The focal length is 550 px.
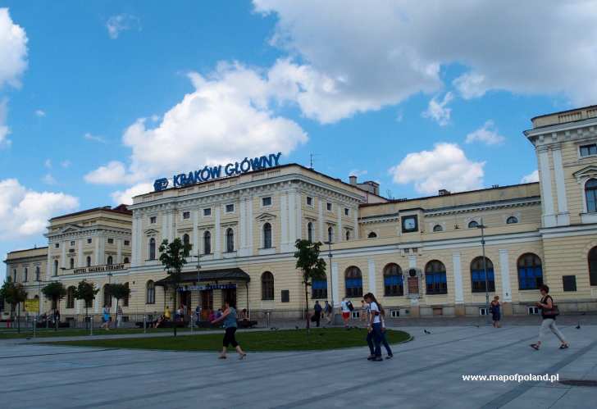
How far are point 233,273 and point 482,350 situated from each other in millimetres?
38993

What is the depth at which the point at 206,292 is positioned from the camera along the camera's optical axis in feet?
191

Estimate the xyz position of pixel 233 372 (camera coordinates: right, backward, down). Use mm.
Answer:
(-1713, -14391, 4417)

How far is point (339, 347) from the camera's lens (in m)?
20.6

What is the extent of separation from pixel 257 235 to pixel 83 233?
115ft

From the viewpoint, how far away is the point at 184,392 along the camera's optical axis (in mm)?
11422

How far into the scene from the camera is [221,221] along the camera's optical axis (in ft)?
194

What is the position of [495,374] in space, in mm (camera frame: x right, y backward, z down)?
(4524, -12562, 3894)

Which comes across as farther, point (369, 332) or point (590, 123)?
point (590, 123)

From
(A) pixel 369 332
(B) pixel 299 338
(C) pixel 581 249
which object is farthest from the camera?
(C) pixel 581 249

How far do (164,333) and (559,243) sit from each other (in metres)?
28.7

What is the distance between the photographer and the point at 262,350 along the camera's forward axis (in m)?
20.4

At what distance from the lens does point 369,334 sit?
16344 millimetres

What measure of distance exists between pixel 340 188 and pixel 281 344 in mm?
39024

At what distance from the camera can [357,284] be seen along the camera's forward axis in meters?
50.2

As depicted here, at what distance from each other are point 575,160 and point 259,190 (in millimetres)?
29055

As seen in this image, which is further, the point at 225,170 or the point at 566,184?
the point at 225,170

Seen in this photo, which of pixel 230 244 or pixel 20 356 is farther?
pixel 230 244

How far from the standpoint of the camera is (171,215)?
208ft

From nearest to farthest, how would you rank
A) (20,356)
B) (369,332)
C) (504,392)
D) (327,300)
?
(504,392) < (369,332) < (20,356) < (327,300)

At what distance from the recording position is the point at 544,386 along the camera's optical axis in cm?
1066

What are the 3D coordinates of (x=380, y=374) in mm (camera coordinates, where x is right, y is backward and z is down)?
(1981, -13164, 4080)

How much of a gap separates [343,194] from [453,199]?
11.9 m
